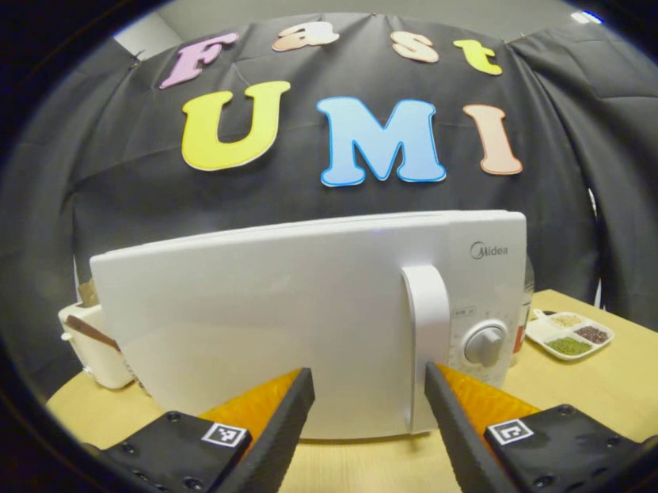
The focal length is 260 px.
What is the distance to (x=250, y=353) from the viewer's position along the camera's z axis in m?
0.17

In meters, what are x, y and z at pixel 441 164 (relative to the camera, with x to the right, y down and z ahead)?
(0.313, -0.271, 0.639)

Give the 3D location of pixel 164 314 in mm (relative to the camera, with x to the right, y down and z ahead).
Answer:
(-142, 62, 174)

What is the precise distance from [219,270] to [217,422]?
0.11m

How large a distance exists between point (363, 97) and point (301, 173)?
1.122 ft

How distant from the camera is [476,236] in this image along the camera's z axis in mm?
156

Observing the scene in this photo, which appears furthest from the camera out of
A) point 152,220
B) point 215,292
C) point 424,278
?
point 152,220

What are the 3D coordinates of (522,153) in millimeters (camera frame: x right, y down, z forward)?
(646, -382, 623)

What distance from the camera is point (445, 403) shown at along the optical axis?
8.7cm

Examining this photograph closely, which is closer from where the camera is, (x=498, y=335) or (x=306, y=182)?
(x=498, y=335)

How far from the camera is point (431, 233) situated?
0.511ft

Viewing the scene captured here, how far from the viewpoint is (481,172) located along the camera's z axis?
2.081ft

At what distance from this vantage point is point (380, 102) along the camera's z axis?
0.64m

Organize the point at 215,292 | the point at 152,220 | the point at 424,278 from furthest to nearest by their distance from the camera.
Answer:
the point at 152,220 > the point at 215,292 > the point at 424,278

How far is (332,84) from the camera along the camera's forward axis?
63.9 cm

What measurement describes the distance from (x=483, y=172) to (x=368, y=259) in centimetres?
69.8

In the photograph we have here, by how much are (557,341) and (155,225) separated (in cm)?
98.2

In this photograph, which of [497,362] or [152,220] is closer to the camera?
[497,362]

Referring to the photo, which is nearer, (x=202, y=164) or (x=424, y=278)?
(x=424, y=278)

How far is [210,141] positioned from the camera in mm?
610

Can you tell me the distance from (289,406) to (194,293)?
11.8 cm

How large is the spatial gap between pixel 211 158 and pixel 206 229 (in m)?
0.22

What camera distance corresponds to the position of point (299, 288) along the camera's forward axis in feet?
0.54
